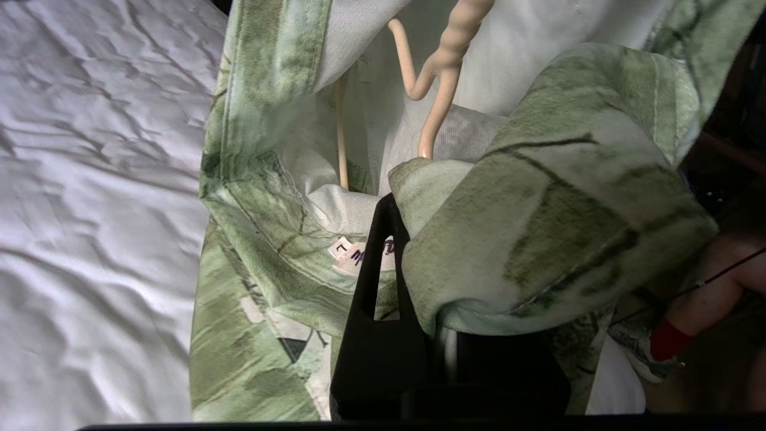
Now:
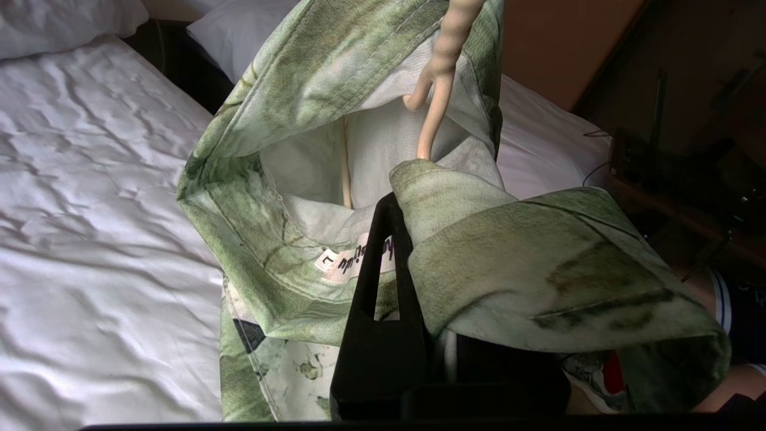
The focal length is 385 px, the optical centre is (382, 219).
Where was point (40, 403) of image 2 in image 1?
[137, 314]
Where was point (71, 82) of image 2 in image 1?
[133, 10]
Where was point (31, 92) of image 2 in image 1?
[97, 18]
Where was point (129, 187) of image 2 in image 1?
[197, 116]
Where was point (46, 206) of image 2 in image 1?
[122, 131]
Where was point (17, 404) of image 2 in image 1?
[117, 312]
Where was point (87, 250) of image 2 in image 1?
[164, 174]
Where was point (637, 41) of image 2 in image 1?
out of view
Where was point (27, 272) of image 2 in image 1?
[112, 191]
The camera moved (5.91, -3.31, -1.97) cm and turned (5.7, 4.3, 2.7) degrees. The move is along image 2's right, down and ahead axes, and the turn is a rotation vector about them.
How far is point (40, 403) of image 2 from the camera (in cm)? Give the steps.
Same point in image 1: (137, 314)
Lens distortion: small
Corrected for the turn = (137, 314) rotated by (-5.7, -4.3, -2.7) degrees = (91, 376)
Shift in x = 91 - 40 = 51 px
Pixels from centre = 91 - 382 = -291 px
Depth = (focal length × move right - pixels from centre × move ahead) / shift = (385 × 5.91 - (-291) × (-1.97)) / 51 = (2275.35 - 573.27) / 51 = 1702.08 / 51 = 33.4 cm
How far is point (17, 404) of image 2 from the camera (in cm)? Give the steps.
Same point in image 1: (117, 312)
Lens distortion: small
Corrected for the turn = (117, 312) rotated by (-5.7, -4.3, -2.7) degrees = (68, 375)
Shift in x = 68 - 17 = 51 px
Pixels from centre = 68 - 382 = -314 px
Depth = (focal length × move right - pixels from centre × move ahead) / shift = (385 × 5.91 - (-314) × (-1.97)) / 51 = (2275.35 - 618.58) / 51 = 1656.77 / 51 = 32.5 cm
